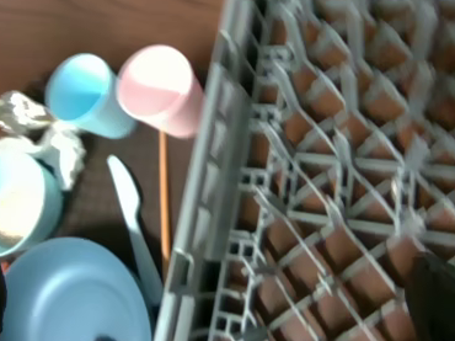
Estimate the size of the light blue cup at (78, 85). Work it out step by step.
True size ≈ 8.7 cm
Edge pixels: (67, 59), (100, 134)
Apparent size = sqrt((100 - 67)^2 + (134 - 59)^2) = 82 px
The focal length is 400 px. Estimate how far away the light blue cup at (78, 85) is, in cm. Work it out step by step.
Depth = focal length * true size / apparent size = 400 * 8.7 / 82 = 42.4 cm
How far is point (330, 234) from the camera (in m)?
0.353
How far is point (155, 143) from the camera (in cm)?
45.2
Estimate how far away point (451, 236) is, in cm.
31.5
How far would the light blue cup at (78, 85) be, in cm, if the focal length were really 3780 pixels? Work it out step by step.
Depth = focal length * true size / apparent size = 3780 * 8.7 / 82 = 401.0 cm
